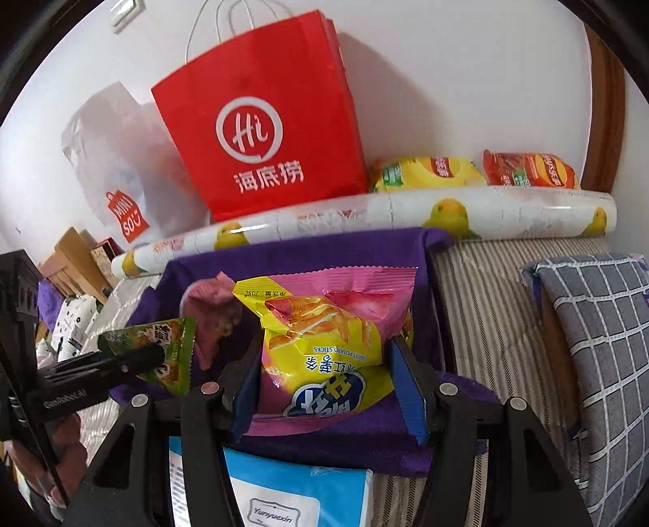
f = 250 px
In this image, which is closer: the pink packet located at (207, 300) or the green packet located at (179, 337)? green packet
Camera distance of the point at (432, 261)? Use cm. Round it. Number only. 21
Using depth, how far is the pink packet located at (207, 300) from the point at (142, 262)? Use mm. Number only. 239
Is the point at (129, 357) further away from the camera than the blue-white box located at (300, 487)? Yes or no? Yes.
